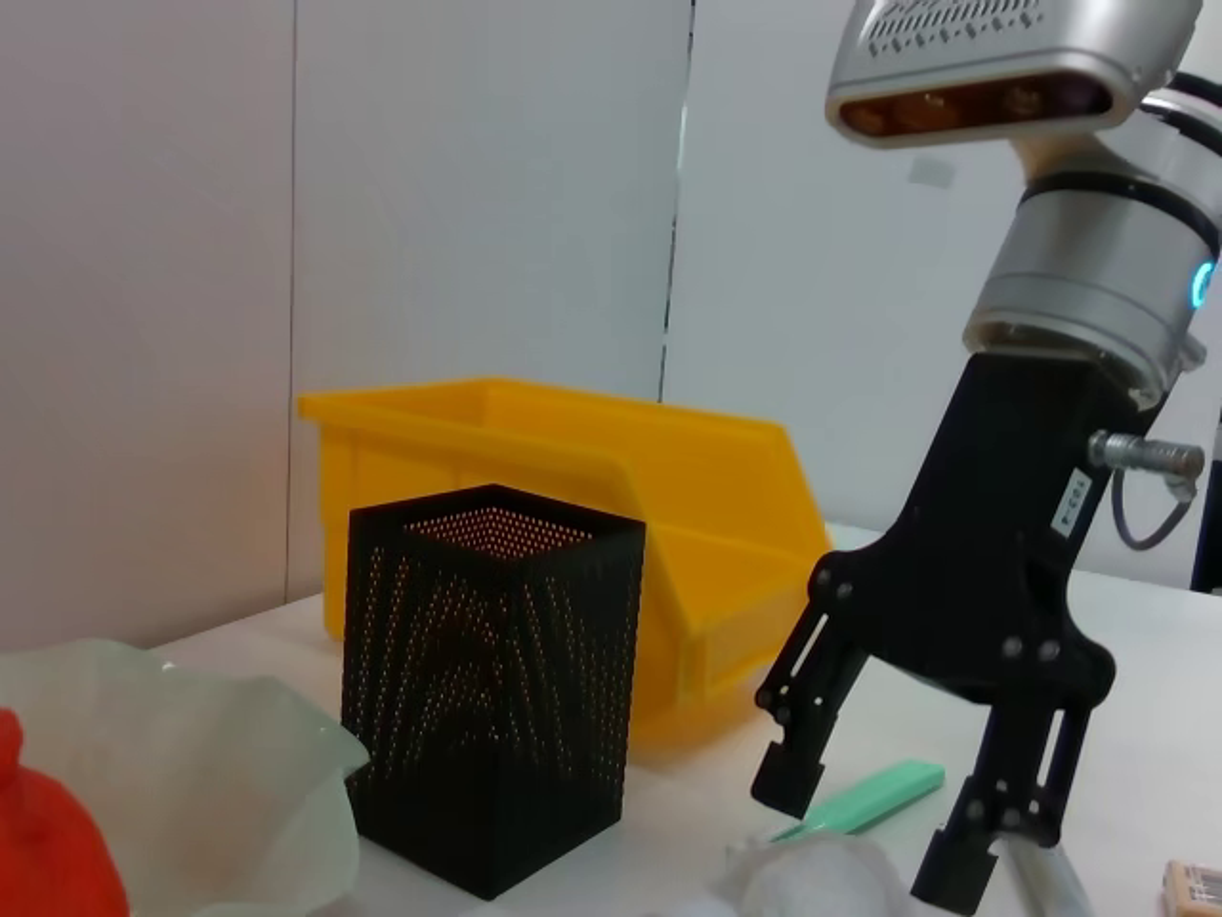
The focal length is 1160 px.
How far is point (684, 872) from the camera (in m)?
0.382
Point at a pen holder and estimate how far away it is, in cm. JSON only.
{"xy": [489, 625], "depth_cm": 34.1}
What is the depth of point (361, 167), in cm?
61.5
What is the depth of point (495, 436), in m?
0.470
